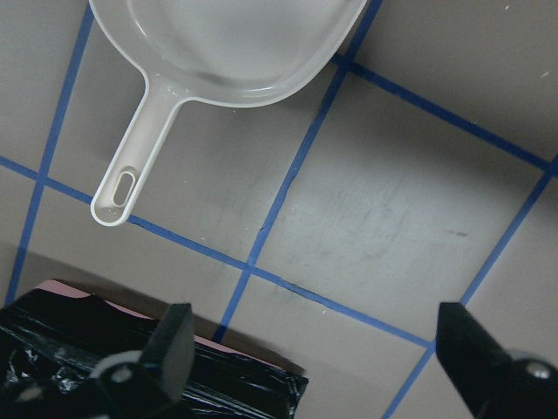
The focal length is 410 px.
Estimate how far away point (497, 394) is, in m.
0.08
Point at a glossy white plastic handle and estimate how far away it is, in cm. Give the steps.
Pixel: (128, 169)
Edges: (105, 225), (169, 81)
Size in the image = √((169 − 105)² + (225 − 81)²) = 158 px
Physical size ≈ 13.3 cm
Depth = focal length × physical size / size in the image = 410 × 13.3 / 158 = 34.5 cm
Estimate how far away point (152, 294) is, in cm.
47.2
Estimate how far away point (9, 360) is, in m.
0.39
